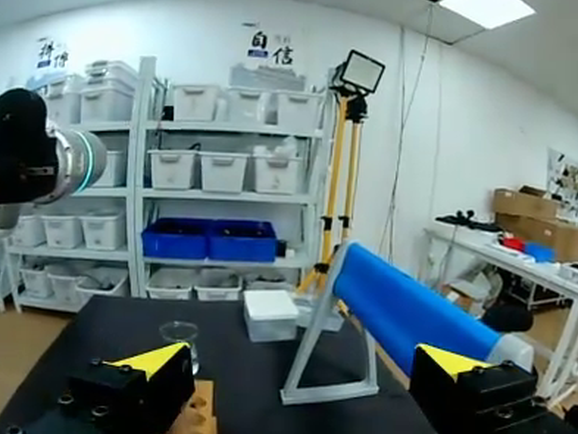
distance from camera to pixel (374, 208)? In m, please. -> 2.62 m
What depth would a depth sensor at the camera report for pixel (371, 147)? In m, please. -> 2.53 m
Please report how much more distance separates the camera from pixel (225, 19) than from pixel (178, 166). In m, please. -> 0.41 m
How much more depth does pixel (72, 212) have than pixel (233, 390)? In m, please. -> 1.65 m
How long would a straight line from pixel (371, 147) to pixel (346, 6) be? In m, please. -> 1.31 m
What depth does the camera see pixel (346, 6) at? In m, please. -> 2.23 m
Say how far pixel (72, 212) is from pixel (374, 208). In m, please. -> 2.56 m
